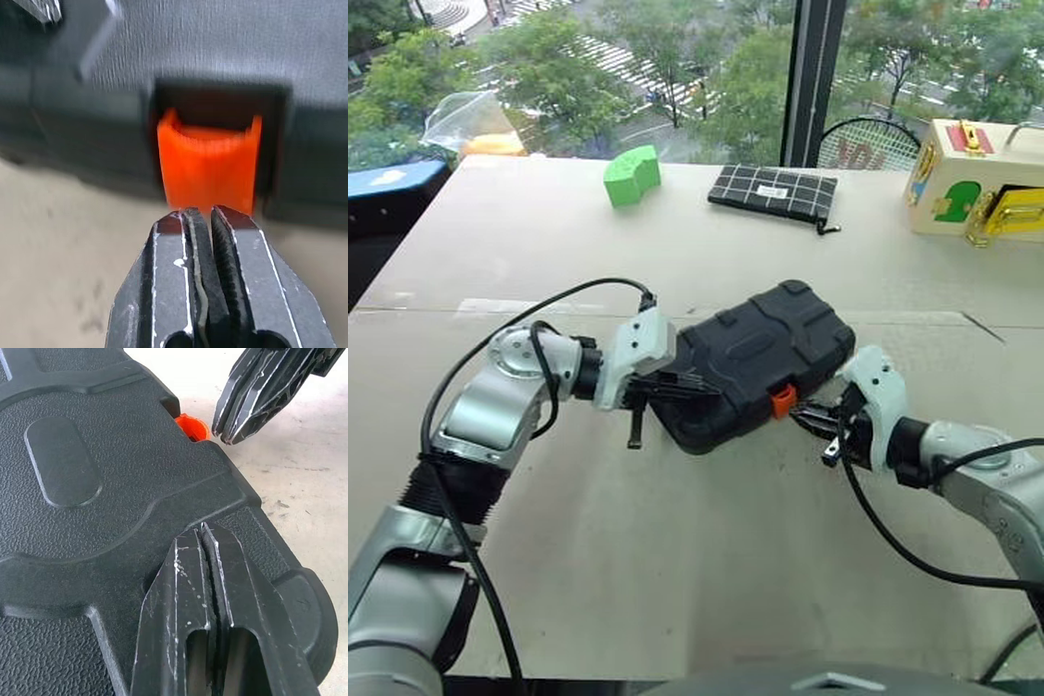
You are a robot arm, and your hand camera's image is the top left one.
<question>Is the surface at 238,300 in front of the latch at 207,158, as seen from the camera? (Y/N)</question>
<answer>Y.</answer>
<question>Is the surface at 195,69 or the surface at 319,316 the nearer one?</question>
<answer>surface at 319,316</answer>
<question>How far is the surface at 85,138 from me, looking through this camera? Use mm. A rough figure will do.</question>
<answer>125</answer>
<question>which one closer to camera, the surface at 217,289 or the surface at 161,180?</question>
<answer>surface at 217,289</answer>
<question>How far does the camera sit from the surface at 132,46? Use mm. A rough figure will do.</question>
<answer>119</answer>
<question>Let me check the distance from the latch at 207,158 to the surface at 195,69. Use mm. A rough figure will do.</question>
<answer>27</answer>
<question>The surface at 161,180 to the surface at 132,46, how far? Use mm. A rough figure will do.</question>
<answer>46</answer>
